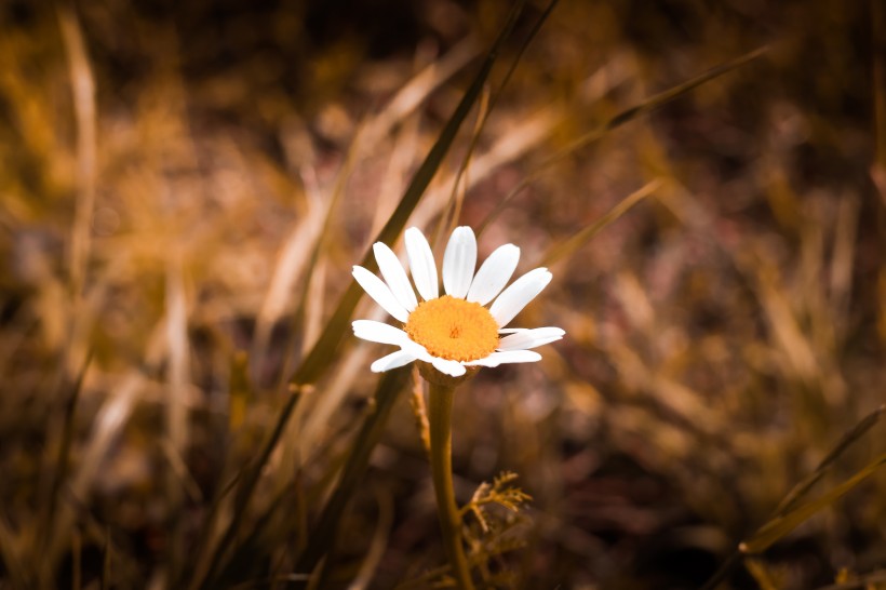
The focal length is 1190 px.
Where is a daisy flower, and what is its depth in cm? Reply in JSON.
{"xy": [455, 310], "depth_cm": 13.1}
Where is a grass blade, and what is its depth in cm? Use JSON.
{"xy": [619, 122], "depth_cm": 15.8}
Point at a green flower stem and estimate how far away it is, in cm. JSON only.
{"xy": [445, 481], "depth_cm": 13.5}
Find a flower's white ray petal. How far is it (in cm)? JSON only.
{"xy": [507, 358], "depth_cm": 12.1}
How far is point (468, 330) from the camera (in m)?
0.129
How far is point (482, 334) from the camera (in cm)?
12.9
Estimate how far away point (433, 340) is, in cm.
12.7
